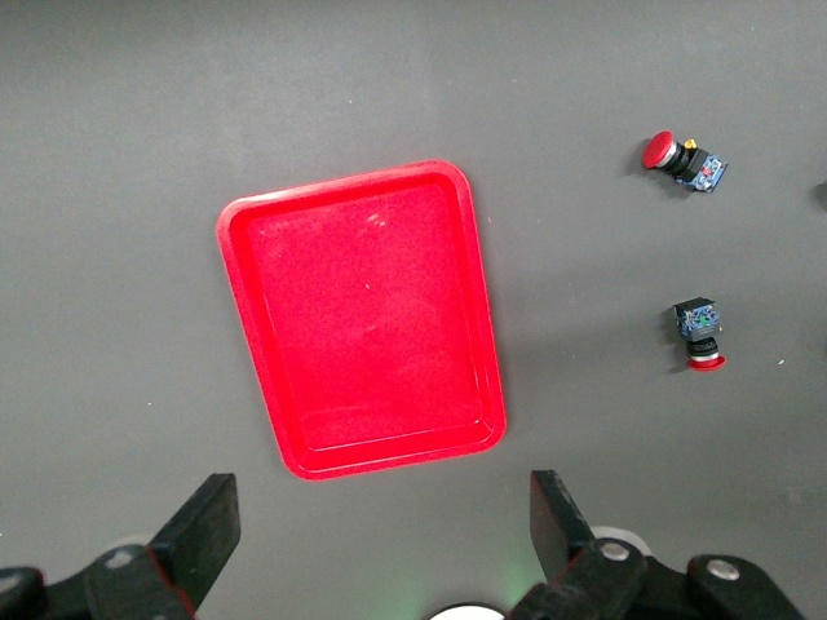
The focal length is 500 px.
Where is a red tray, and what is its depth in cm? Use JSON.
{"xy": [357, 280], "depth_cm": 55.5}
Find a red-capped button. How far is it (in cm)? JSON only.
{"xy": [659, 147], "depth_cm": 50.9}
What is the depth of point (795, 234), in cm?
55.5
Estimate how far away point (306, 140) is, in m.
0.518
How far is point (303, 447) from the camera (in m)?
0.600
